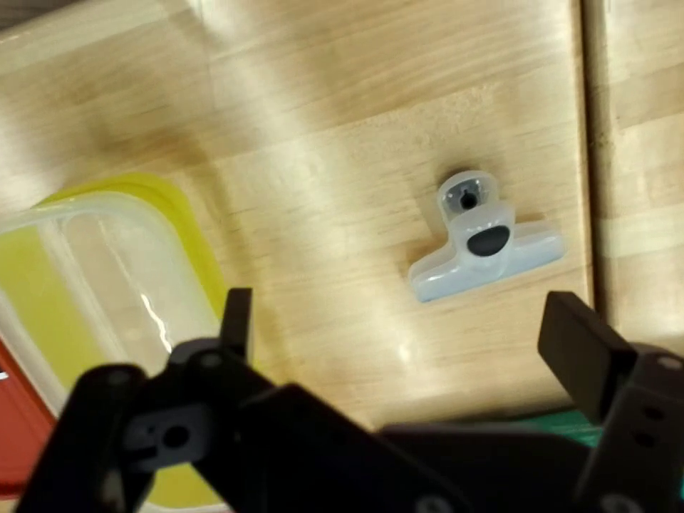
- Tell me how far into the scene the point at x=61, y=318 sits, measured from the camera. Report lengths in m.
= 0.324
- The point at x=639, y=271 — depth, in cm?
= 33.1
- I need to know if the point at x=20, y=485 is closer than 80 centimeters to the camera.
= Yes
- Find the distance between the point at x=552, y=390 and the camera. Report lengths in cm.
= 37.7
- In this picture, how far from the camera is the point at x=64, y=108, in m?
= 0.282
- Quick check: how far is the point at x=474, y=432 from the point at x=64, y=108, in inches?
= 11.1
